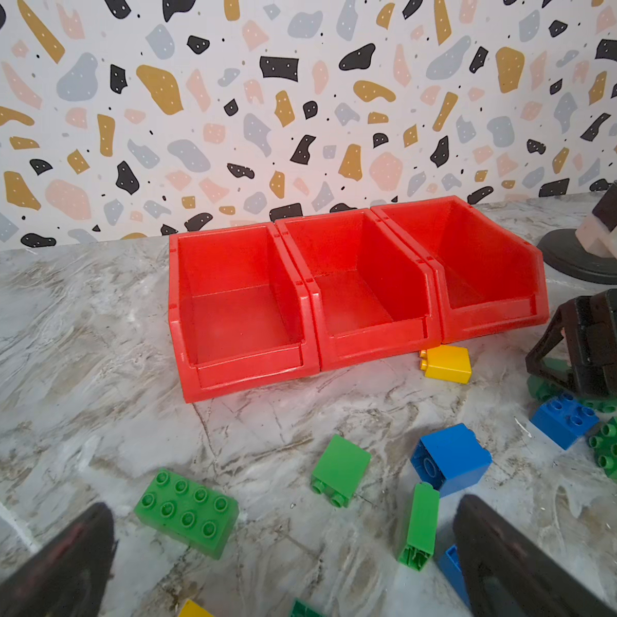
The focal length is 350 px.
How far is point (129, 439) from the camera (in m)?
0.29
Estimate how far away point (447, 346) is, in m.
0.34
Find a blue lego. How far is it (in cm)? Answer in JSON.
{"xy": [561, 416], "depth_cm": 28.0}
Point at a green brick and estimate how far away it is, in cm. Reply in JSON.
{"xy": [181, 508], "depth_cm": 23.7}
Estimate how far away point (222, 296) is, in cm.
42.8
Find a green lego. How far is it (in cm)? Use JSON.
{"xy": [342, 466], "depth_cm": 25.9}
